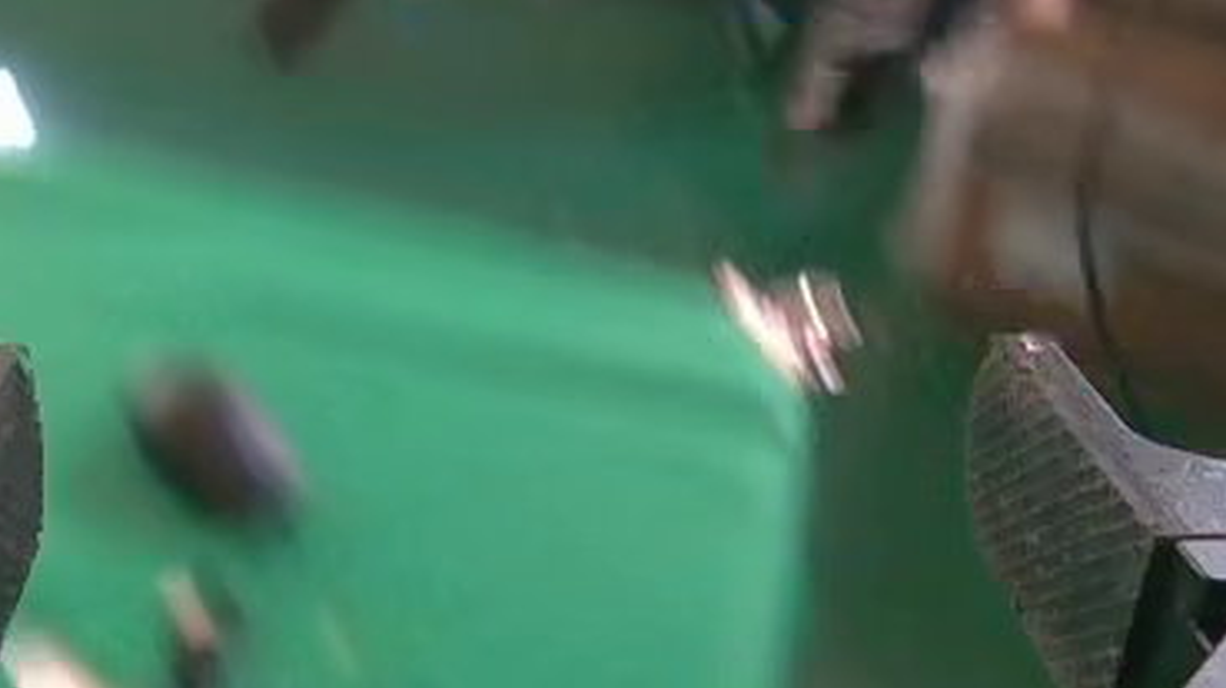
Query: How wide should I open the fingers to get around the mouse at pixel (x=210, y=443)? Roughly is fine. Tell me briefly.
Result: Just about 4 cm.
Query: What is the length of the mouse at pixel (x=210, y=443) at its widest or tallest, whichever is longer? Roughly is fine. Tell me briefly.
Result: It's about 7 cm long.
